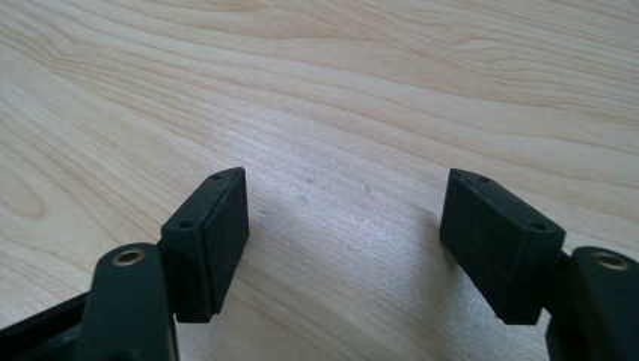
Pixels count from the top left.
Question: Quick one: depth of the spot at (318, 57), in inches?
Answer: 5.7 inches

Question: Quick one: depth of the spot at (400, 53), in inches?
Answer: 5.7 inches

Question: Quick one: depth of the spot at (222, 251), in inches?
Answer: 2.8 inches

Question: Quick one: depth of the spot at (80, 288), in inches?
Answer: 3.9 inches

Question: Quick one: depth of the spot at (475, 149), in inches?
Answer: 4.8 inches

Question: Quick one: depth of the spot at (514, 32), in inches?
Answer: 6.0 inches

